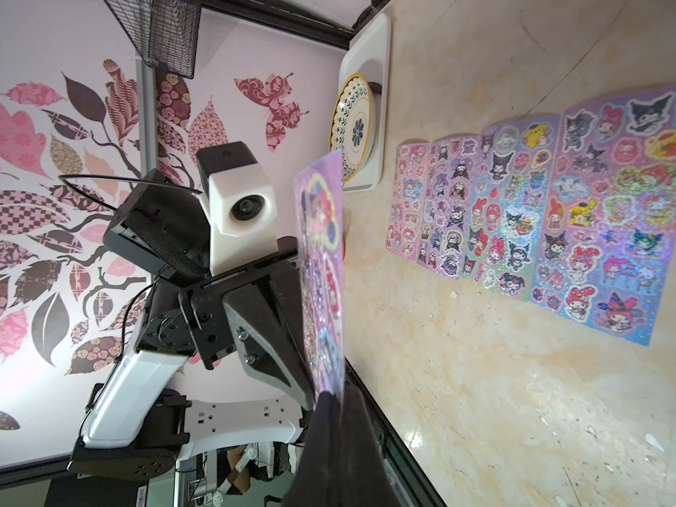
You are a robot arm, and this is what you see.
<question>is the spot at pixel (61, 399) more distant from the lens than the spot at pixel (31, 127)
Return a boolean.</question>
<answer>True</answer>
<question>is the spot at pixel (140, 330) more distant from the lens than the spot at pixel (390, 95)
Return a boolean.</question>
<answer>False</answer>
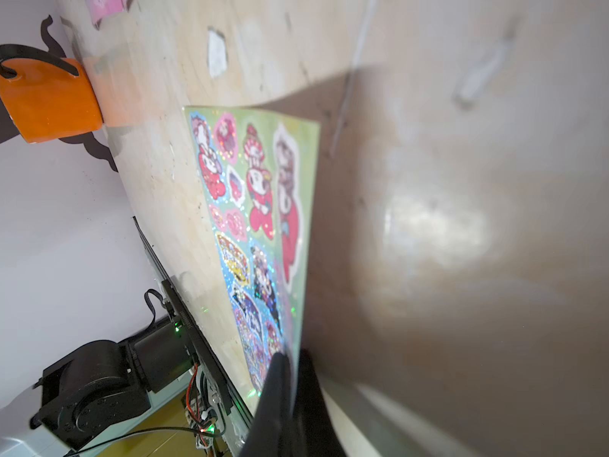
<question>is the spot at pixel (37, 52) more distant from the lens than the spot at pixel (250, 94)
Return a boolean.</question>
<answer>True</answer>
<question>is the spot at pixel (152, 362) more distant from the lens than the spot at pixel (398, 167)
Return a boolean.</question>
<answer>True</answer>
